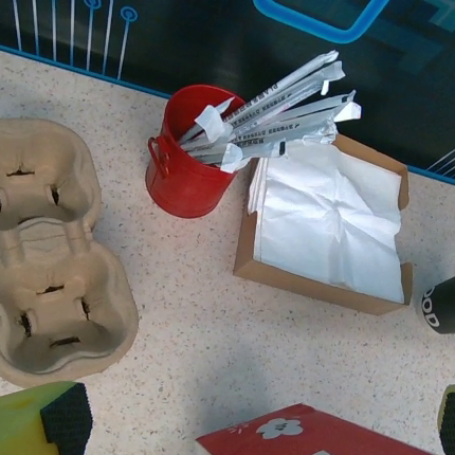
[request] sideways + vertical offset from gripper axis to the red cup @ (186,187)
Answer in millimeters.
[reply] In the tool frame, pointing the fingers straight at the red cup @ (186,187) calls for a shift of 77 millimeters to the left and 56 millimeters down.
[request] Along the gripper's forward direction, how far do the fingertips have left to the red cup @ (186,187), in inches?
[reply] 12.9 inches or so.
